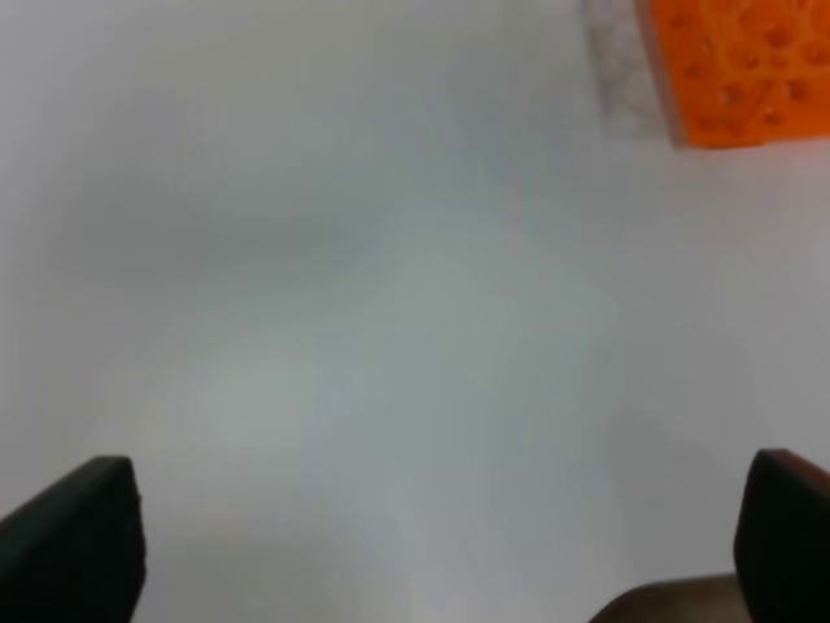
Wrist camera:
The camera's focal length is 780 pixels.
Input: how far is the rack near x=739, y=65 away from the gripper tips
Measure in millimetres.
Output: I estimate 339 millimetres.
